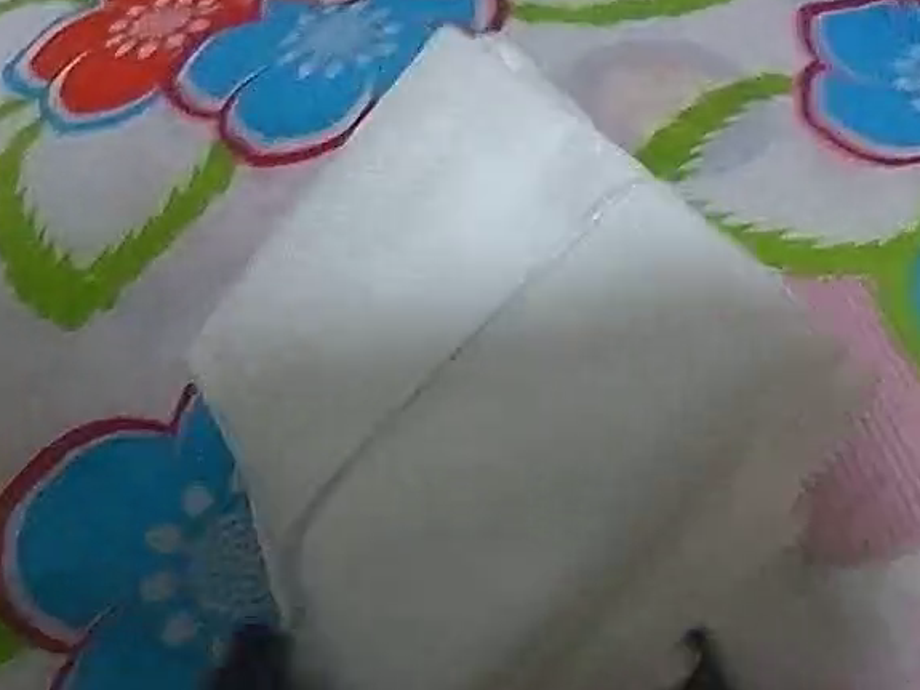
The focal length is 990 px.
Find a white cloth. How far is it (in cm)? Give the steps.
Pixel: (559, 426)
Edge pixels: (298, 657), (685, 207)
Size in pixels = √((685 - 298)² + (657 - 207)²) = 594 px
Actual size ≈ 7.0 cm
Depth = focal length × actual size / size in pixels = 990 × 7.0 / 594 = 11.7 cm
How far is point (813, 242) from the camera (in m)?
0.17
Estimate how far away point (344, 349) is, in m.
0.12
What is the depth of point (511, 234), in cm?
11.5
